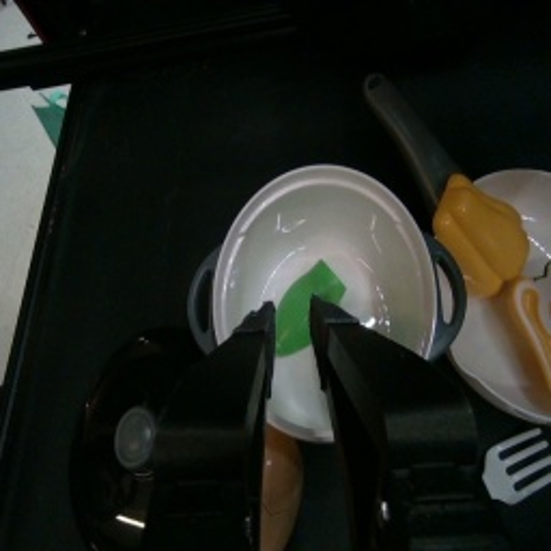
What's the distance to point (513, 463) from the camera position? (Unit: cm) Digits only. 20.2
